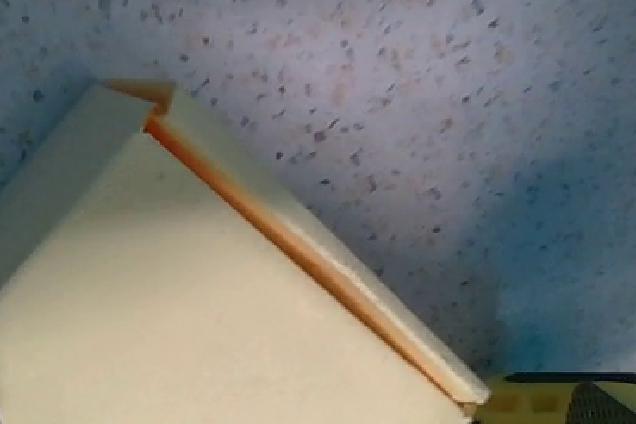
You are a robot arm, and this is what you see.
Question: How far must I translate sideways so my jaws align with the box located at <185, 376> in inches?
Answer: Just about 0.6 inches to the left.

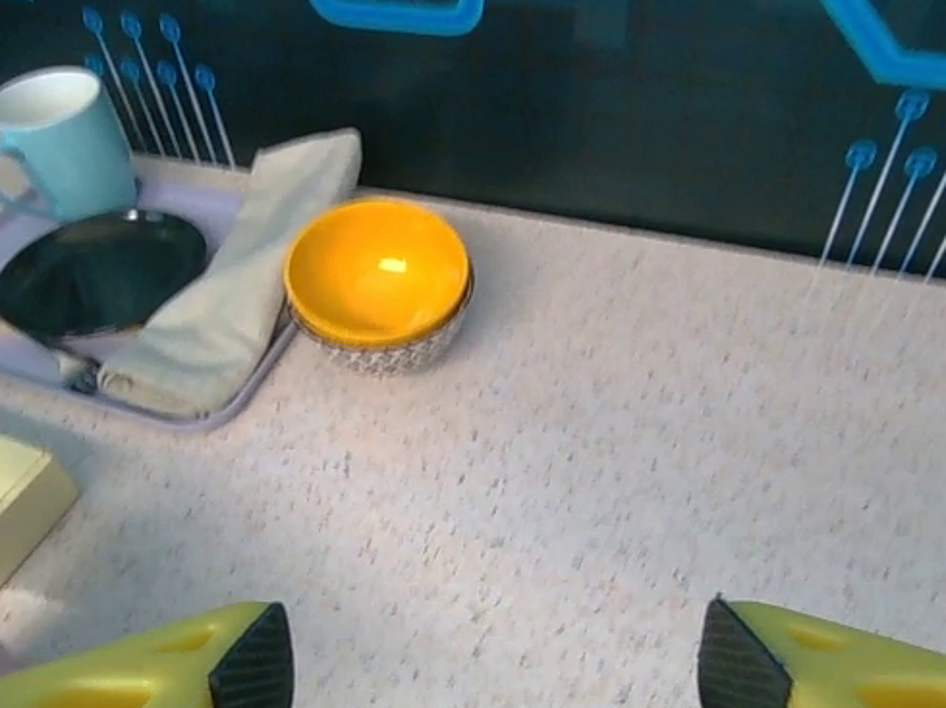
Question: How far must I translate sideways so my jaws align with the orange bowl located at <377, 269> in inches?
Answer: Just about 2.9 inches to the left.

